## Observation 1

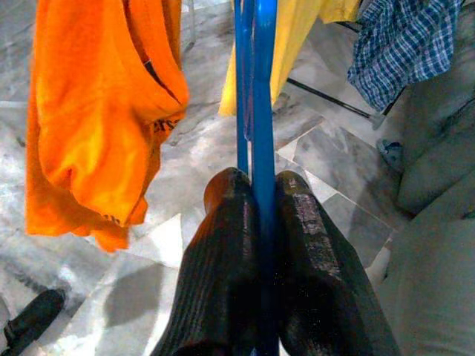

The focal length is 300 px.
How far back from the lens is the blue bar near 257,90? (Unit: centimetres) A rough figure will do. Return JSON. {"value_cm": 8}
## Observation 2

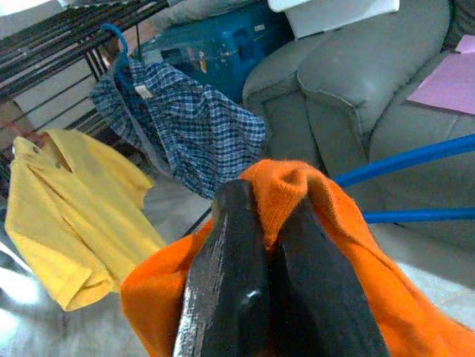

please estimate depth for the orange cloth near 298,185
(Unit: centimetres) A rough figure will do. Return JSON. {"value_cm": 8}
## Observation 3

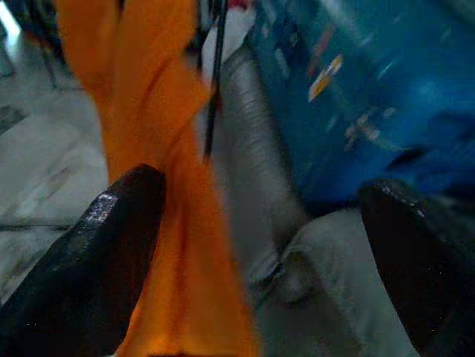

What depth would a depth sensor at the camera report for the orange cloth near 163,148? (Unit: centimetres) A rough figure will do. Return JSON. {"value_cm": 9}
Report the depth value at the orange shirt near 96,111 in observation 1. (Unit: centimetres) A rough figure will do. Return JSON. {"value_cm": 23}
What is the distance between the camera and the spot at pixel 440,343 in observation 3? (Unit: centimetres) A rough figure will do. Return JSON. {"value_cm": 6}
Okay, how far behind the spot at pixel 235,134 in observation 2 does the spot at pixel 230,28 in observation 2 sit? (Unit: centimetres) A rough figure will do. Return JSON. {"value_cm": 24}
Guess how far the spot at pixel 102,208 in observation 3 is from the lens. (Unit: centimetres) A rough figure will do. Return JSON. {"value_cm": 7}
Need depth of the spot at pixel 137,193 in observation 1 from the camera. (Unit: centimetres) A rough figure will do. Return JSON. {"value_cm": 27}
